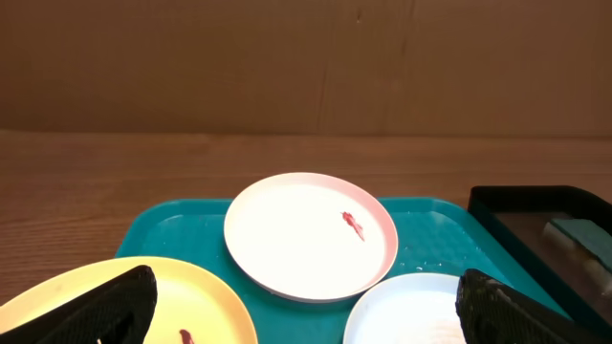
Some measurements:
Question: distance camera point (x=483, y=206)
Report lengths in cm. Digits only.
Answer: 37.8

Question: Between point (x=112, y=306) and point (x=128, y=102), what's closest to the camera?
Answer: point (x=112, y=306)

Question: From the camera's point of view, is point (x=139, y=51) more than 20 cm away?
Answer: yes

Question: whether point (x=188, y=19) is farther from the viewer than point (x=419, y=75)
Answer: no

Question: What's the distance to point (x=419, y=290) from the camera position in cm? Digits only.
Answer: 28.9

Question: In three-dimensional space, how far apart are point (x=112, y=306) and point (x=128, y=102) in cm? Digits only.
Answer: 58.5

